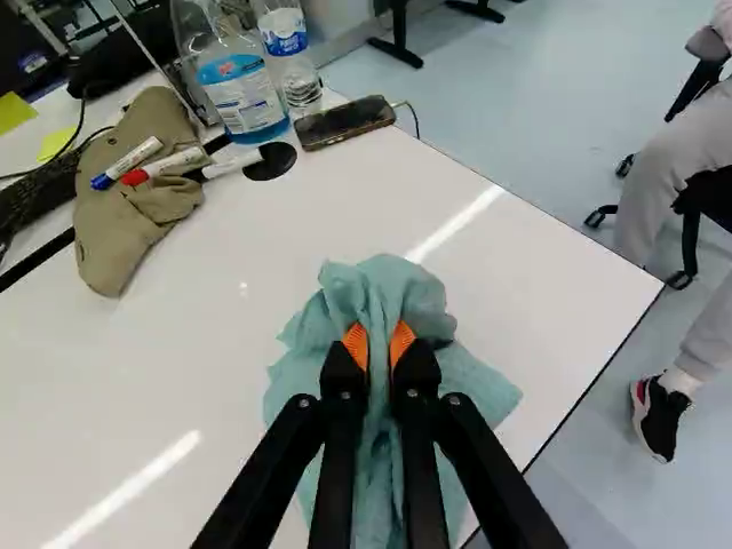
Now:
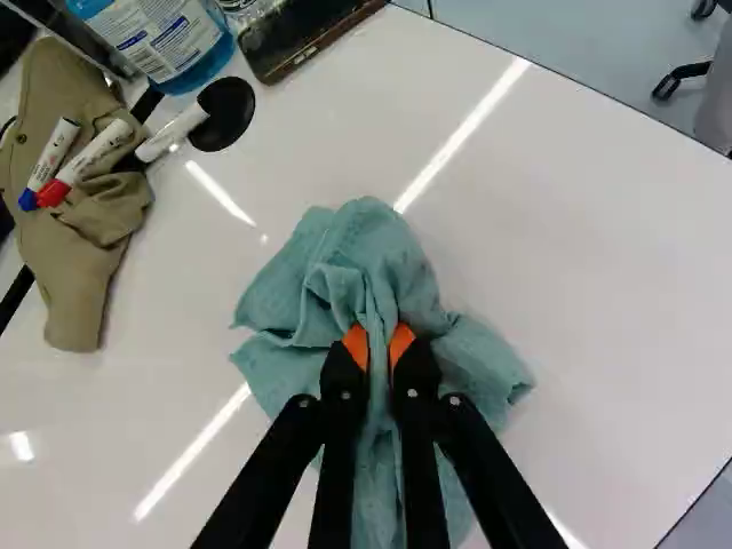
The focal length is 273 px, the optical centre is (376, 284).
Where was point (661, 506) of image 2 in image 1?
[531, 435]
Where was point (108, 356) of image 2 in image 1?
[124, 304]
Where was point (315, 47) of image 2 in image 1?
[342, 137]
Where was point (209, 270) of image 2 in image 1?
[234, 252]
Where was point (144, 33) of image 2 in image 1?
[238, 103]
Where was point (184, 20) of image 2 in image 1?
[265, 103]
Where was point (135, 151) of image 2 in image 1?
[202, 169]
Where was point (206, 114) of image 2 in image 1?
[261, 159]
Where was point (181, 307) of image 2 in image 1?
[203, 274]
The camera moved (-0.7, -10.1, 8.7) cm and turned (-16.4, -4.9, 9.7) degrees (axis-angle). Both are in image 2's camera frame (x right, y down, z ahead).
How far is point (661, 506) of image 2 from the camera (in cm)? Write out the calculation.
In image 1: (531, 435)
Lens distortion: too large to triangulate
Depth by eye: about 15.8 cm
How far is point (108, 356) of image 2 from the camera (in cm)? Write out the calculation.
In image 1: (124, 304)
Lens distortion: small
Corrected for the turn = (124, 304) rotated by (16.4, 4.9, -9.7) degrees = (164, 265)
Parallax in y = 265 - 356 = -91 px
Pixels from centre = 265 - 284 = -19 px
Depth = (focal length * move down - pixels from centre * move ahead) / parallax = (273 * (-10.1) - (-19) * 8.7) / (-91) = (-2757.3 - (-165.3)) / (-91) = -2592 / (-91) = 28.5 cm
